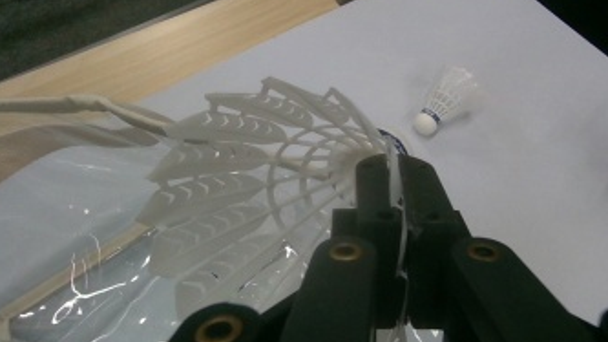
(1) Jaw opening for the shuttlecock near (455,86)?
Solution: 46 millimetres
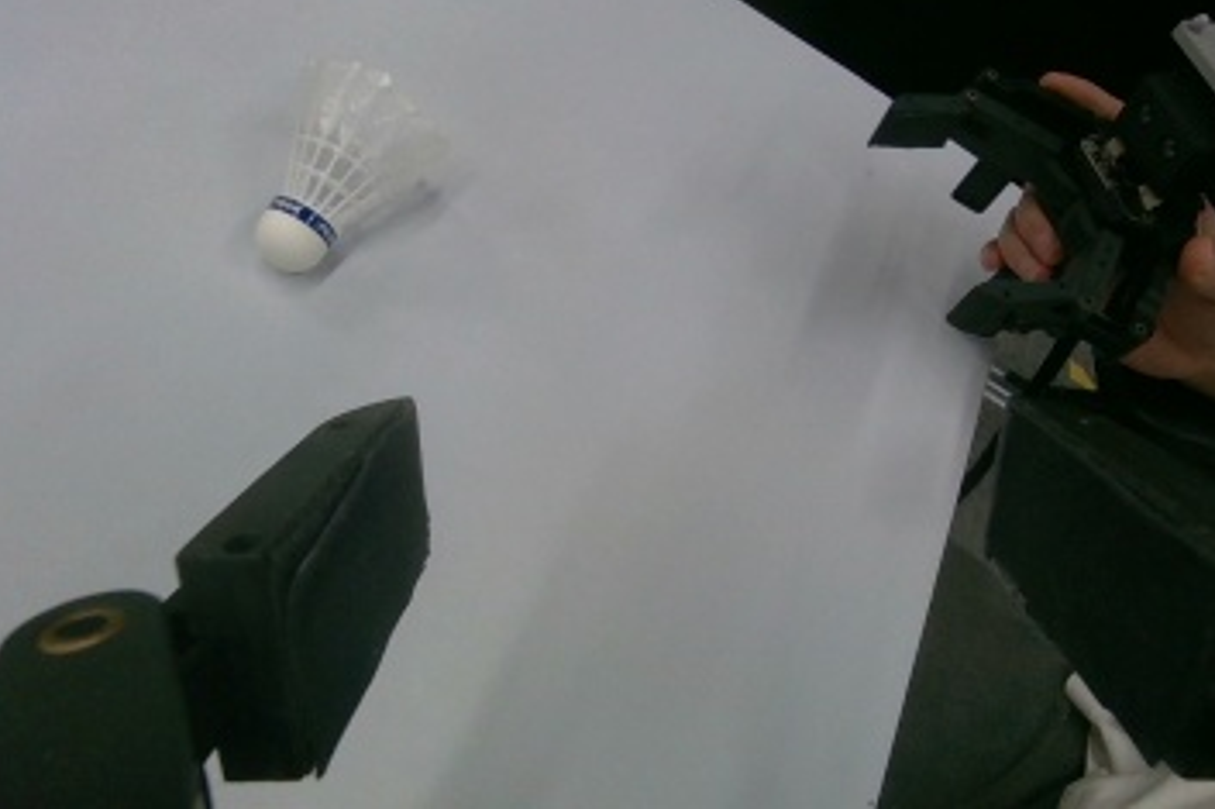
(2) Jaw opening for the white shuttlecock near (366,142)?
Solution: 45 millimetres
